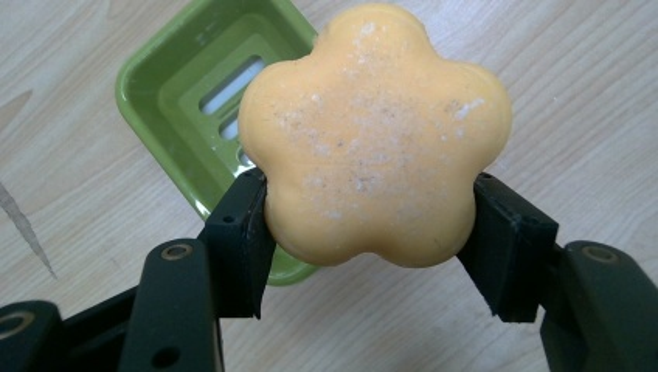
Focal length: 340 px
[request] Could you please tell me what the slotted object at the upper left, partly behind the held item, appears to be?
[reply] A green soap dish
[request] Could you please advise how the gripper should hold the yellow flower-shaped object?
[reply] Gently, by its opposite sides
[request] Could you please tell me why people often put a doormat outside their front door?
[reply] It lets people wipe dirt off their shoes before going inside.
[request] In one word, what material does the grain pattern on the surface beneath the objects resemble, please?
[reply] Wood
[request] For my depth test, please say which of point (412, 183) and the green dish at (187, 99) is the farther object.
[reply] green dish at (187, 99)
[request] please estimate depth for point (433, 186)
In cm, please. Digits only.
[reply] 7.4
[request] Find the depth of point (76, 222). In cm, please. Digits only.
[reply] 19.5
